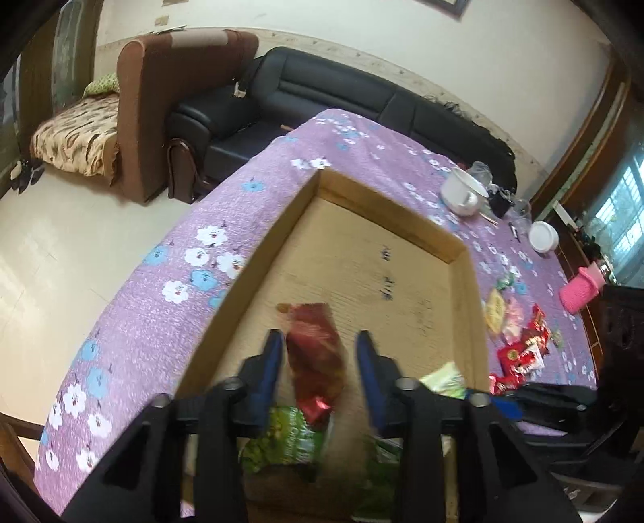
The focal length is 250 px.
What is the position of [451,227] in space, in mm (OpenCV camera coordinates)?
(209, -71, 348)

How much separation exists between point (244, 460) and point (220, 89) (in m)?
1.549

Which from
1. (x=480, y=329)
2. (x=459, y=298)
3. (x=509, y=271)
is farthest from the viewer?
(x=509, y=271)

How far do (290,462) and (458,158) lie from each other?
5.288 feet

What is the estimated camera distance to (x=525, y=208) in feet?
1.581

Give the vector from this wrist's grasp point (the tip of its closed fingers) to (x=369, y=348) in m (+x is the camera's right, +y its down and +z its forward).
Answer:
(0.022, -0.002, -0.028)

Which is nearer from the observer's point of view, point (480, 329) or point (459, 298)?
point (480, 329)

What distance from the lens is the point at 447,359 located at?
0.197 metres

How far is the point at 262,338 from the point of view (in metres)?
0.161

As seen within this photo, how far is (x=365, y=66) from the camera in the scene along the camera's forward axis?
1.140m

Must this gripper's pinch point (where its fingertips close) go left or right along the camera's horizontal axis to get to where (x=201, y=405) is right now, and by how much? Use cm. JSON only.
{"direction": "left", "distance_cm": 4.0}

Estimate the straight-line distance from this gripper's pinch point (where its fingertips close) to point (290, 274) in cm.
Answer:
8.1

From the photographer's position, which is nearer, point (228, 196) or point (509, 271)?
point (228, 196)

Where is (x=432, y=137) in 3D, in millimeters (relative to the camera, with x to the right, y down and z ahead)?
(661, -783, 1184)

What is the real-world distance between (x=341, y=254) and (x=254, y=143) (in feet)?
3.379

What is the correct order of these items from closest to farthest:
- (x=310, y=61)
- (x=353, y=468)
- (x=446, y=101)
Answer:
(x=353, y=468)
(x=310, y=61)
(x=446, y=101)

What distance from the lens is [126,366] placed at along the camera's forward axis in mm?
111

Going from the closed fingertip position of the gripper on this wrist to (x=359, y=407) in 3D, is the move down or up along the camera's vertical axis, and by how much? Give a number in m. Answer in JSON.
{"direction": "down", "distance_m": 0.058}

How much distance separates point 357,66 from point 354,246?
1.573 m

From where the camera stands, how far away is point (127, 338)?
12.1 cm

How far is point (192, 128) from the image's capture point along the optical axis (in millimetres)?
880

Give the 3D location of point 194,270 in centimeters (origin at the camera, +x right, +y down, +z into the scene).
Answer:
(-9.2, -0.1, 16.7)

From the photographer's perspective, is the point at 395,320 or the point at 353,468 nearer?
the point at 353,468

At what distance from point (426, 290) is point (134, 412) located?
10.64 inches

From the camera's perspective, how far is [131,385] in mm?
106

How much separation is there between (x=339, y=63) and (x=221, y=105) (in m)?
0.748

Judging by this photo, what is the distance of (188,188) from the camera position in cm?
113.2
